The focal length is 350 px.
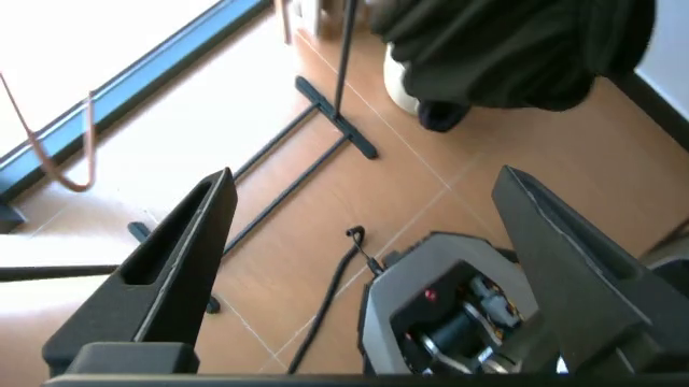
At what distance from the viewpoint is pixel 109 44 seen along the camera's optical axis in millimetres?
1208

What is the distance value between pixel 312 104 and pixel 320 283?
0.637m

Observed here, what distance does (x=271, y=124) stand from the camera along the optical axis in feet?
4.176

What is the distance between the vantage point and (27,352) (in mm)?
1120

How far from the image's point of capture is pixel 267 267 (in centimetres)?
117.8

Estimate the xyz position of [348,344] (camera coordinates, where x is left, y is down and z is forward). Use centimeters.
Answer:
(-2.8, 51.1, 118.9)

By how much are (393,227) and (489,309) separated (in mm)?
391

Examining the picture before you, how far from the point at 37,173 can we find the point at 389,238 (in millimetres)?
1192

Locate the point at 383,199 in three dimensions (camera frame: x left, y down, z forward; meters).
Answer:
(-0.154, 0.017, 1.236)

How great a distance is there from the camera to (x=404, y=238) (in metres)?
1.215

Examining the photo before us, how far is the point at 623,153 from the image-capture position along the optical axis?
4.263 ft

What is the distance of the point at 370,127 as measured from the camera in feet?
4.217

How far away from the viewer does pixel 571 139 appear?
130.5 centimetres

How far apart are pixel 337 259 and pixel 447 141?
1.930 ft

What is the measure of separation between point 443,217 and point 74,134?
1.295 metres

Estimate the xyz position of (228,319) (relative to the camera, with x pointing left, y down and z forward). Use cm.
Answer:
(36.7, 41.4, 115.5)

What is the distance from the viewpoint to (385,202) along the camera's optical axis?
1234 mm

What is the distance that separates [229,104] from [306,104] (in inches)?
10.99
